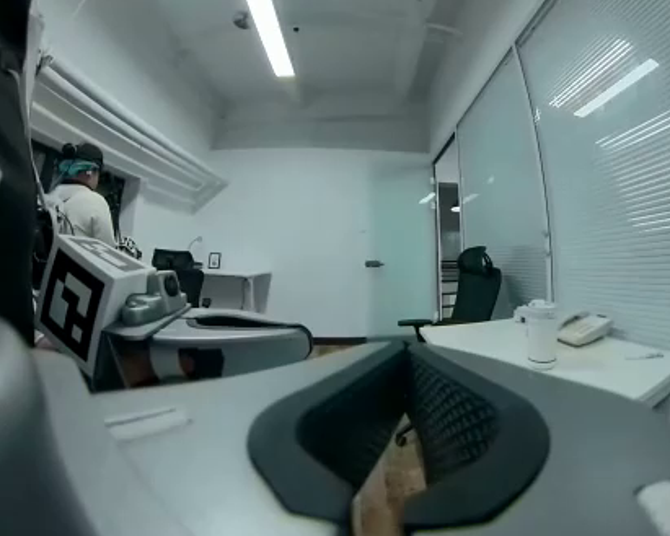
Along the viewing direction, how far away is the bottle? Tell me briefly.
Looks like 50 cm.
